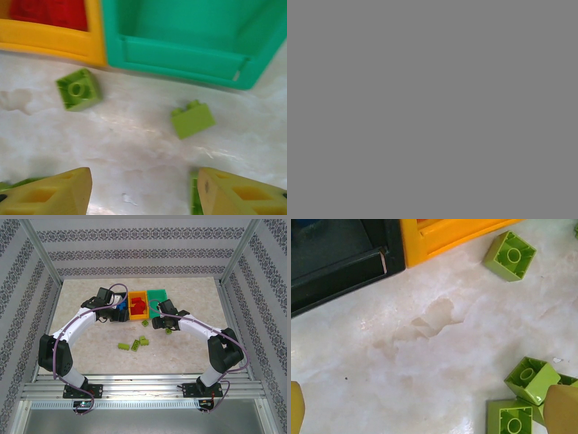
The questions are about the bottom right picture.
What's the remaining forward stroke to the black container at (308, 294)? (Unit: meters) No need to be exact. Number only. 0.10
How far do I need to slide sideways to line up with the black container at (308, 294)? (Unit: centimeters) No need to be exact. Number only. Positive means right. -8
